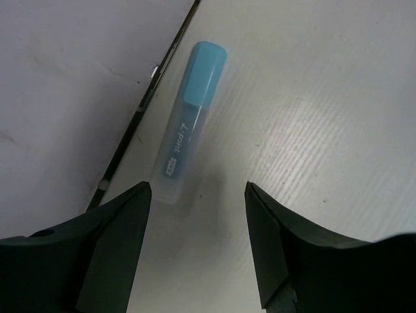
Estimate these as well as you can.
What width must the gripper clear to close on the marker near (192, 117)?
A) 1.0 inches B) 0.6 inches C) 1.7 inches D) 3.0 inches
A

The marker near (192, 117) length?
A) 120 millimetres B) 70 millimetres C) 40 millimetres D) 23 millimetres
A

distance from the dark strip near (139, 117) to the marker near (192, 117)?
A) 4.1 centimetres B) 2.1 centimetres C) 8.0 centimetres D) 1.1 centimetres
A

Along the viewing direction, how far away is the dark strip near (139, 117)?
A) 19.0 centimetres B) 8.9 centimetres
A

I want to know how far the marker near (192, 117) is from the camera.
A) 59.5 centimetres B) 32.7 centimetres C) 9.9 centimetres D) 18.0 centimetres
D

